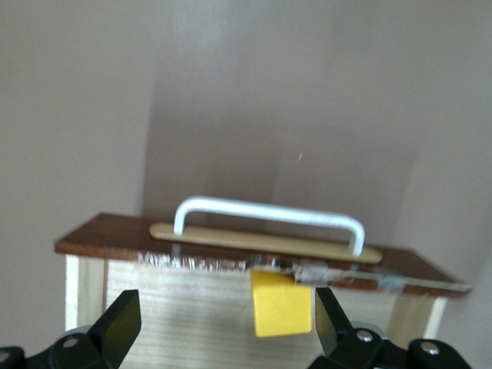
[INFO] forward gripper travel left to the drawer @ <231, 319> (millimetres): 133
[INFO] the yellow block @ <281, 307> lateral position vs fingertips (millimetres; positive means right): 40
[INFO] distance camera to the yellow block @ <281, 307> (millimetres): 247
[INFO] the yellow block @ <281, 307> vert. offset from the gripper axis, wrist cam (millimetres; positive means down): 51
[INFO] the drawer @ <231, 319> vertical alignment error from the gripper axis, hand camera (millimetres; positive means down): 95
